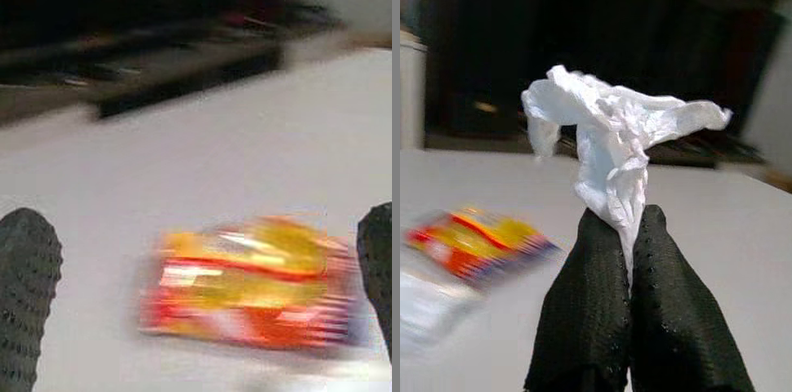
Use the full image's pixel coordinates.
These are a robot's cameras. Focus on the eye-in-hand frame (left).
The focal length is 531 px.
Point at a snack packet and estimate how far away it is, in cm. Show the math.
Pixel: (253, 285)
Edge pixels: (150, 277), (351, 285)
Size in pixels = sqrt((351 - 150)^2 + (285 - 277)^2) = 201 px
True size ≈ 9.8 cm
Depth = focal length * true size / size in pixels = 531 * 9.8 / 201 = 25.9 cm
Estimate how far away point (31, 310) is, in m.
0.09
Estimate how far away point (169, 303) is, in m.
0.24
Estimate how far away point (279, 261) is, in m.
0.26
